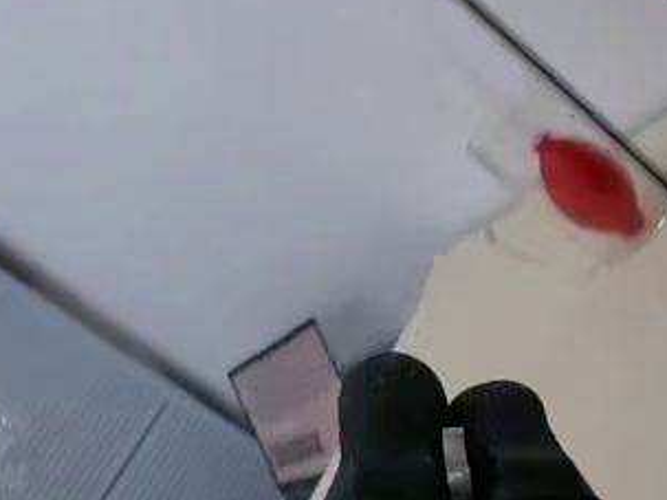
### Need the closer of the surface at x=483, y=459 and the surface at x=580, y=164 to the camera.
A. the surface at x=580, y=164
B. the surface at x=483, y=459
B.

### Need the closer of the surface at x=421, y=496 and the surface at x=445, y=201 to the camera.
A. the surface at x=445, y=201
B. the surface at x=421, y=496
B.

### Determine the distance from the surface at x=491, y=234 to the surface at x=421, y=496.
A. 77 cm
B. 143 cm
A.

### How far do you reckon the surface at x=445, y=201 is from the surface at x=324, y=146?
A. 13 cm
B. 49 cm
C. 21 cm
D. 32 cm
A.

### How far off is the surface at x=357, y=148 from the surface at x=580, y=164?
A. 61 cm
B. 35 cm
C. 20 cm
B.

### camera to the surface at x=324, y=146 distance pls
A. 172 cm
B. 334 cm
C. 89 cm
C.

